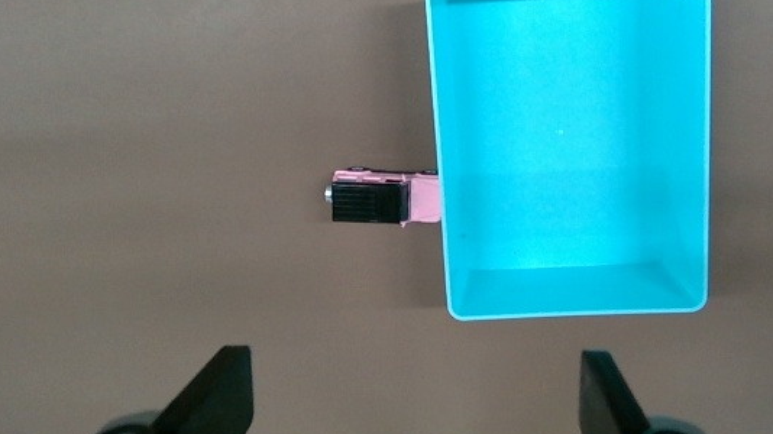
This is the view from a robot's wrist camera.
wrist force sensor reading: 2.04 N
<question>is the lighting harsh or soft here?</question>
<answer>fairly soft, with blurry shadows</answer>
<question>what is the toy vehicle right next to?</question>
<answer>it's right up against the left side of a blue bin.</answer>
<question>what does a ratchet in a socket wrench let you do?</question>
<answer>it lets you keep turning a fastener without taking the wrench off between strokes.</answer>
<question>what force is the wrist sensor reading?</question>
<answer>2.04 N</answer>
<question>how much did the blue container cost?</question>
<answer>can't tell from a photo</answer>
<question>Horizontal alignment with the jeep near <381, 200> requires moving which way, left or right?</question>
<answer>Left.</answer>
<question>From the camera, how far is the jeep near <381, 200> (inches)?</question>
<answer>22.9 in.</answer>
